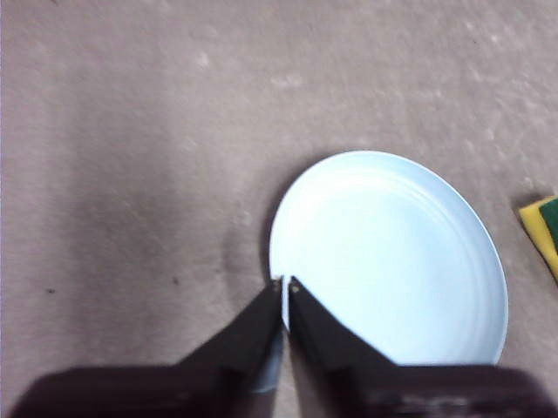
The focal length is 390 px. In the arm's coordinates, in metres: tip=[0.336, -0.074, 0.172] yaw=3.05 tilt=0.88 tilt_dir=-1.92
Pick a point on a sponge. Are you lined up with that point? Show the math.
Sponge: at (539, 217)
Going straight down, the gripper lands at: (217, 366)
Offset right in the picture ~ 0.300 m
Offset up in the picture ~ 0.142 m
Picture right, in the arm's axes = (cos(yaw), sin(yaw)) = (cos(3.05), sin(3.05)) = (-0.996, 0.091)
Picture up, in the arm's axes = (-sin(yaw), cos(yaw)) = (-0.091, -0.996)
Move = offset right * picture right + offset up * picture up = 0.300 * (-0.996, 0.091) + 0.142 * (-0.091, -0.996) = (-0.312, -0.114) m
Goal = tip + move = (0.336, -0.074) + (-0.312, -0.114) = (0.024, -0.188) m
Distance to move = sqrt((-0.312)**2 + (-0.114)**2) = 0.332 m
Lined up (within 0.02 m)? 0.332 >= 0.02, so no
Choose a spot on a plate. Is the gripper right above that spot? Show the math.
Plate: at (380, 239)
Going straight down, the gripper lands at: (217, 366)
Offset right in the picture ~ 0.127 m
Offset up in the picture ~ 0.102 m
Picture right, in the arm's axes = (cos(yaw), sin(yaw)) = (cos(3.05), sin(3.05)) = (-0.996, 0.091)
Picture up, in the arm's axes = (-sin(yaw), cos(yaw)) = (-0.091, -0.996)
Move = offset right * picture right + offset up * picture up = 0.127 * (-0.996, 0.091) + 0.102 * (-0.091, -0.996) = (-0.136, -0.090) m
Goal = tip + move = (0.336, -0.074) + (-0.136, -0.090) = (0.200, -0.164) m
Distance to move = sqrt((-0.136)**2 + (-0.090)**2) = 0.163 m
Lined up (within 0.02 m)? 0.163 >= 0.02, so no
